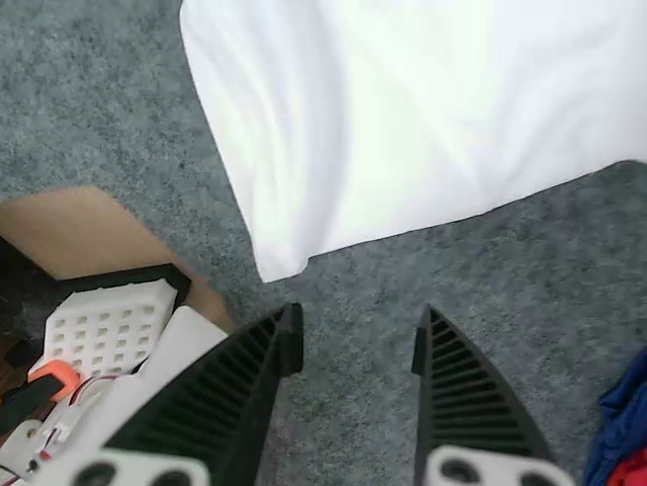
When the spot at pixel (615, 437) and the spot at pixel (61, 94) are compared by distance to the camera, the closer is the spot at pixel (61, 94).
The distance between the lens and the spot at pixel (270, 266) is 7.7 inches.
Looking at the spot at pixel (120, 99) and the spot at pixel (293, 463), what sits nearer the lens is the spot at pixel (120, 99).
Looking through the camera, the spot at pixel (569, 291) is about 8.3 inches away.
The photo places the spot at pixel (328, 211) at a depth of 7.7 inches.
